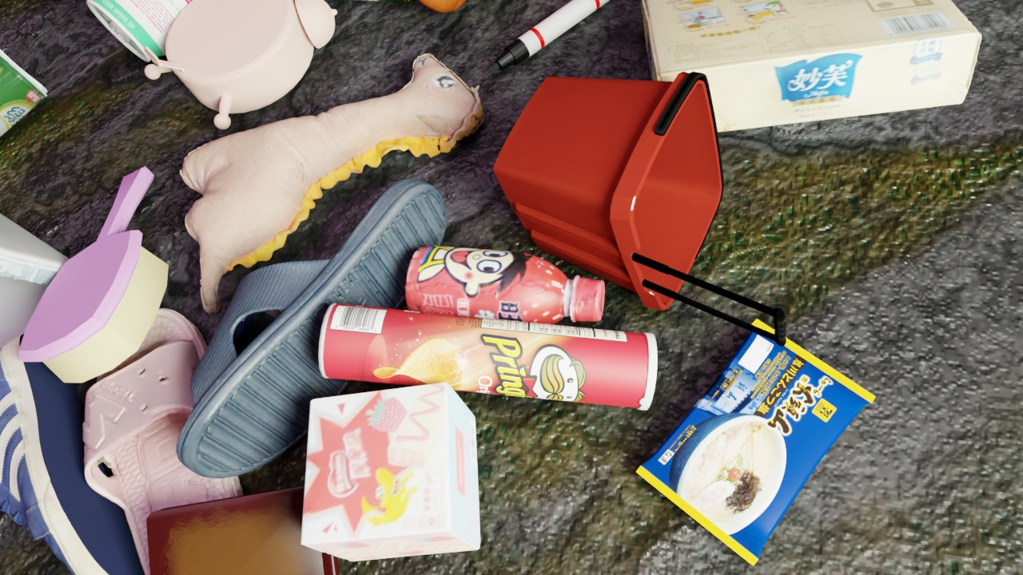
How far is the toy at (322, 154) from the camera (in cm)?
61.6
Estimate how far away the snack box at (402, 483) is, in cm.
47.6
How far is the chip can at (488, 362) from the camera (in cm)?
48.8
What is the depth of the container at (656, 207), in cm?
48.7
